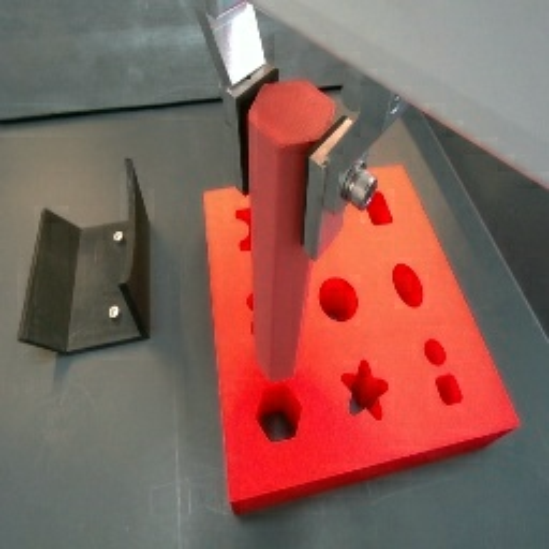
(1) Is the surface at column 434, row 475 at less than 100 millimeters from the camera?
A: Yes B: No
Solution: B
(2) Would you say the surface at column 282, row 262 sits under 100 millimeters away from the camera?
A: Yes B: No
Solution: B
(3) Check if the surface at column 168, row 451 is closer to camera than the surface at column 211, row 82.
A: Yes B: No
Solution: A
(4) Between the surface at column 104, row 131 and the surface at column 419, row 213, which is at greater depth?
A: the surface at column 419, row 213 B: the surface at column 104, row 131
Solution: B
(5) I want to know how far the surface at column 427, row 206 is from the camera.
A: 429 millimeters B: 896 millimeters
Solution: A
